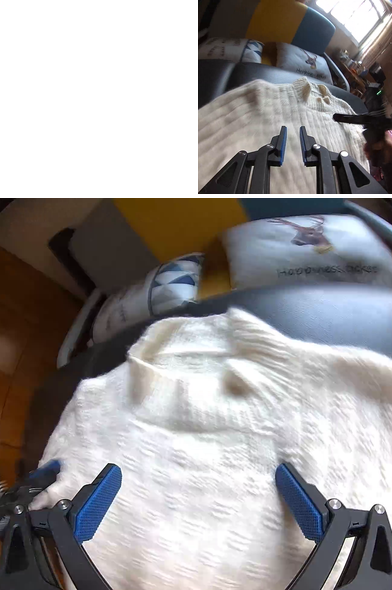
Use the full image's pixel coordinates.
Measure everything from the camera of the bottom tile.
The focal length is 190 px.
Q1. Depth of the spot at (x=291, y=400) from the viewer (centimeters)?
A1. About 12.3 centimeters.

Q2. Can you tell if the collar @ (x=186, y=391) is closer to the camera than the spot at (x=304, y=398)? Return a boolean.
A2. False

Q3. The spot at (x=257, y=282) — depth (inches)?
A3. About 14.5 inches.

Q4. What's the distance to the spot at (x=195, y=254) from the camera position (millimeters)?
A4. About 529 millimeters.

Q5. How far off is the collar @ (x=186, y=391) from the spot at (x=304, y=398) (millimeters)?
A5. About 100 millimeters.

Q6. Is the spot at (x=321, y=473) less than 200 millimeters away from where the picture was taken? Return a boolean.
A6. True

